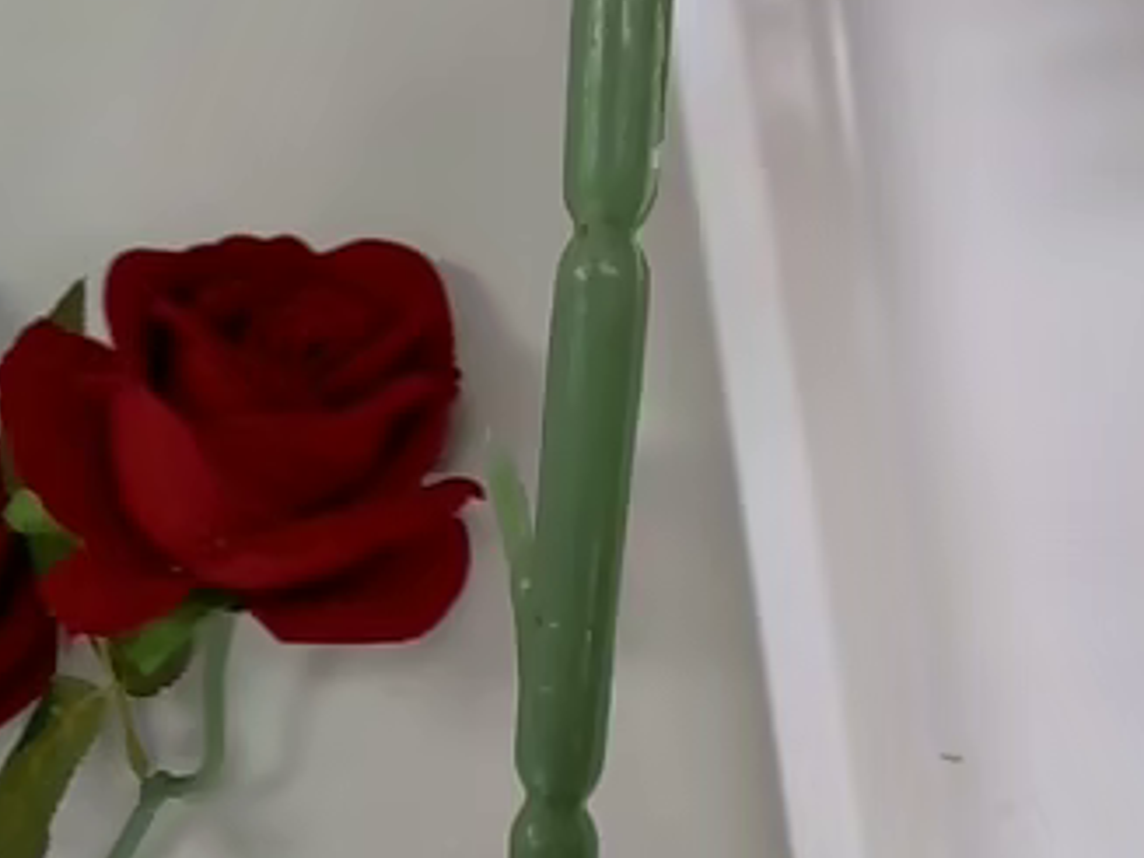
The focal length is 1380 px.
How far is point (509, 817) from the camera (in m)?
0.30
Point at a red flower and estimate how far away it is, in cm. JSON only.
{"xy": [285, 432], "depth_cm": 24.3}
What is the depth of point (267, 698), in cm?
33.0
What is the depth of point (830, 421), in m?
0.22
